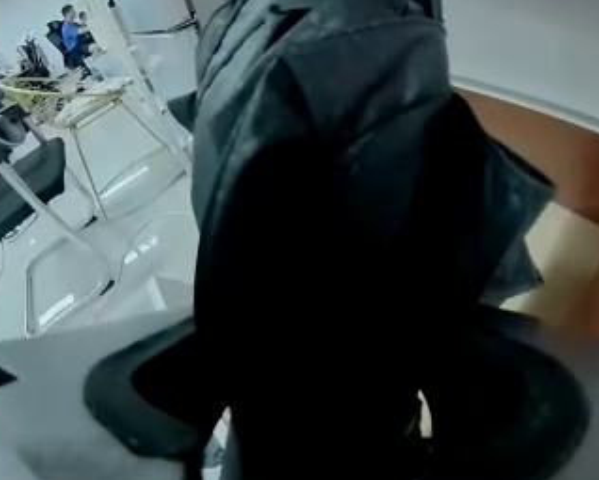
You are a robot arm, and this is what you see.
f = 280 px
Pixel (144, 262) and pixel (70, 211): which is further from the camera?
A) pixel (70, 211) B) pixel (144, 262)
A
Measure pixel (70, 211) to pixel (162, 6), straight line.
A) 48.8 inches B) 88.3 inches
A
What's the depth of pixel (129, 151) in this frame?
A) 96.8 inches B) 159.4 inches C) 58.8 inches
C
